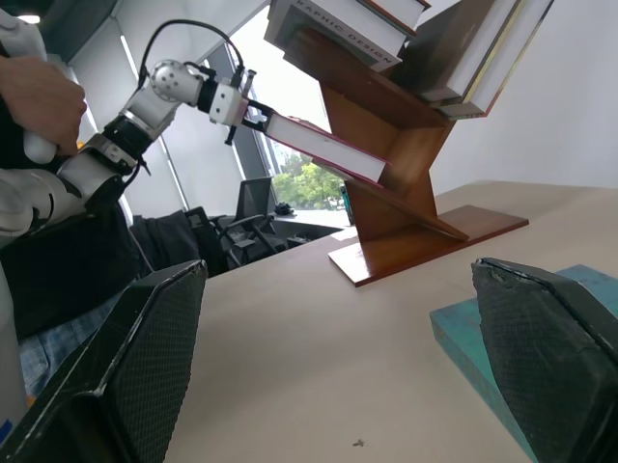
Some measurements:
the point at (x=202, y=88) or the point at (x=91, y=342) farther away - The point at (x=202, y=88).
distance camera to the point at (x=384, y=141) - 66.6 centimetres.
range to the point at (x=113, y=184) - 47.7 centimetres.
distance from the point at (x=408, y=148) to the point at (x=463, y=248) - 17.7 centimetres.
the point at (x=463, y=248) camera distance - 54.4 centimetres.
